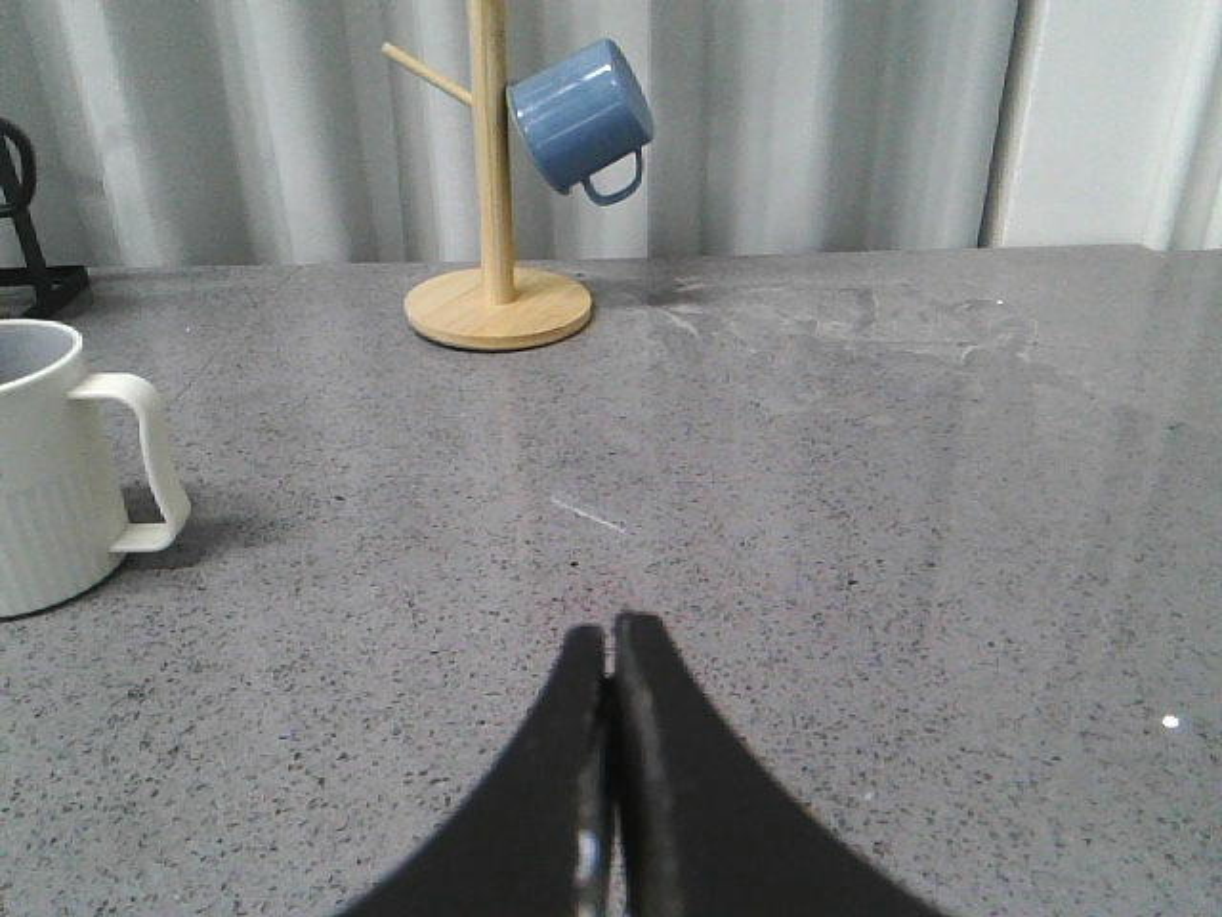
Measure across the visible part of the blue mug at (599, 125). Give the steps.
Real span ≈ 7.9 cm
Endpoints: (533, 158), (646, 102)
Apparent span = √((646 − 533)² + (158 − 102)²) = 126 px
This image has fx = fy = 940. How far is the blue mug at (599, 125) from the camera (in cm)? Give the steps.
Depth = focal length × real span / apparent span = 940 × 7.9 / 126 = 58.9 cm
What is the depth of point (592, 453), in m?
0.478
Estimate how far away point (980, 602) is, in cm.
36.9
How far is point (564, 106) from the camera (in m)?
0.539
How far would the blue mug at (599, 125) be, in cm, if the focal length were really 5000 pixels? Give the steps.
Depth = focal length × real span / apparent span = 5000 × 7.9 / 126 = 313.5 cm
